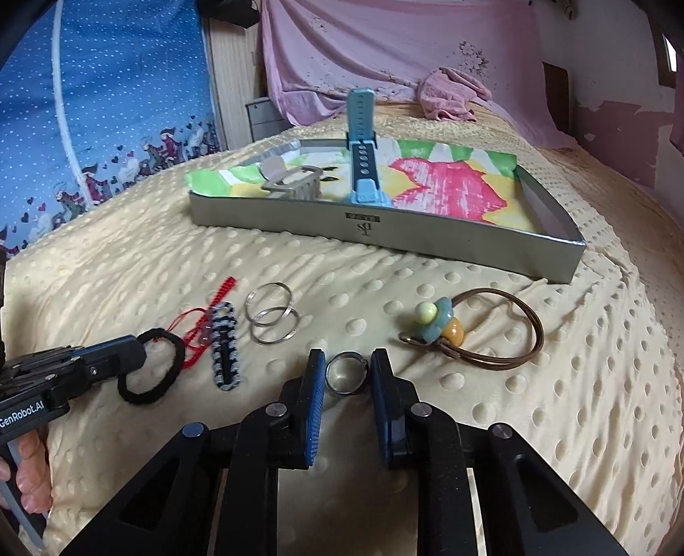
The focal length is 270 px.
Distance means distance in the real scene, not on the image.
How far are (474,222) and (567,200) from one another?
271 millimetres

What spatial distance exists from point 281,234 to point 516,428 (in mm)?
200

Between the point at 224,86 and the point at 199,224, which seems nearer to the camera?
the point at 199,224

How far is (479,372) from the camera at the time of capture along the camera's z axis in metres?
0.105

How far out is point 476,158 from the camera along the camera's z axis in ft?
1.069

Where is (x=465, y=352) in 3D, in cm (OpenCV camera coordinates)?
(5.7, 3.4, 11.3)

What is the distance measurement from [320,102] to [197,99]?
60.3cm

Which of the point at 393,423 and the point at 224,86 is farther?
the point at 224,86

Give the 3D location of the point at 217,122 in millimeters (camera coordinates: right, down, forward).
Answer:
(-627, -792, 1112)

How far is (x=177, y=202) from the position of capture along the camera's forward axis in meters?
0.298

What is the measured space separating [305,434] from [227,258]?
15.7cm

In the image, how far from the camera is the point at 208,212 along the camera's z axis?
22.8 cm

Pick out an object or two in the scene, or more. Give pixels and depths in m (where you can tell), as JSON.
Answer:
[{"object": "beaded brown hair tie", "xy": [475, 330]}, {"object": "red cord", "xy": [218, 295]}, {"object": "black-and-grey braided bracelet", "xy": [227, 348]}, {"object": "metal ring", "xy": [345, 374]}, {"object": "blue watch strap", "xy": [362, 157], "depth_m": 0.193}, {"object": "dotted yellow blanket", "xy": [120, 273], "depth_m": 0.189}]

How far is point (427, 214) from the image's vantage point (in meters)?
0.162

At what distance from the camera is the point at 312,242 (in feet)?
0.651

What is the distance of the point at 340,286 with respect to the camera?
0.532ft

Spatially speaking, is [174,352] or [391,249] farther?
[391,249]

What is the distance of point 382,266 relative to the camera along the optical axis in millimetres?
174
